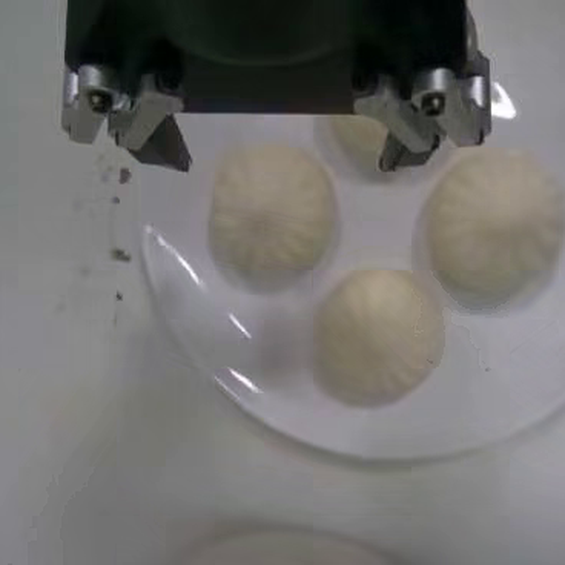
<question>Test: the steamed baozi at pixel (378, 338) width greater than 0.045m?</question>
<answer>Yes.</answer>
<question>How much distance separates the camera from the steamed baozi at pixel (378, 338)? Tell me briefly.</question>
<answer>That's 0.322m.</answer>
